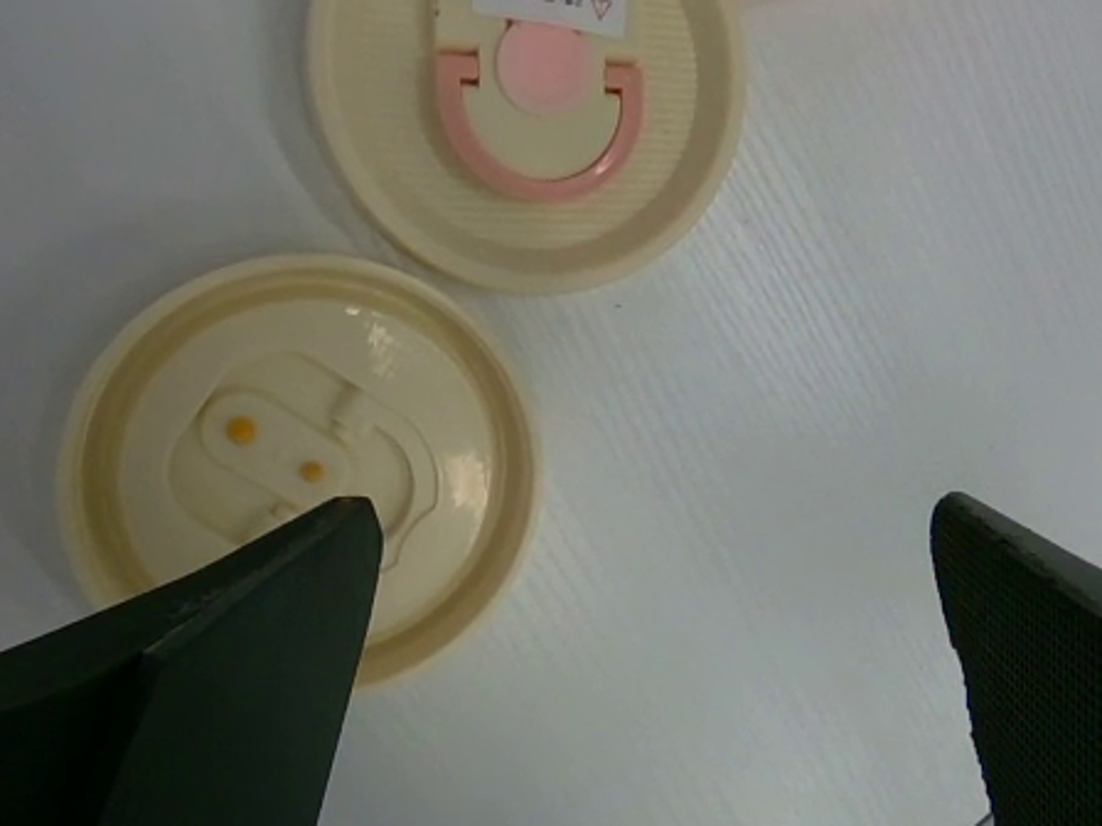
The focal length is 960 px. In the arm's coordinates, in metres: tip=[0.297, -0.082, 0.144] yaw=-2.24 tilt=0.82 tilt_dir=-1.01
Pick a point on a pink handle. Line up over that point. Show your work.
Pink handle: pixel (456, 65)
Where the gripper would land: (504, 421)
Error right in the picture ≈ -0.012 m
Error up in the picture ≈ 0.091 m
Picture right, in the arm's axes = (cos(yaw), sin(yaw)) = (cos(-2.24), sin(-2.24)) = (-0.620, -0.784)
Picture up, in the arm's axes = (-sin(yaw), cos(yaw)) = (0.784, -0.620)
Move = error right * picture right + error up * picture up = -0.012 * (-0.620, -0.784) + 0.091 * (0.784, -0.620) = (0.079, -0.047) m
Goal = tip + move = (0.297, -0.082) + (0.079, -0.047) = (0.376, -0.129) m
Length of the move = sqrt(0.079^2 + (-0.047)^2) = 0.092 m
Lined up before the move (within 0.02 m)? 0.092 >= 0.02, so no
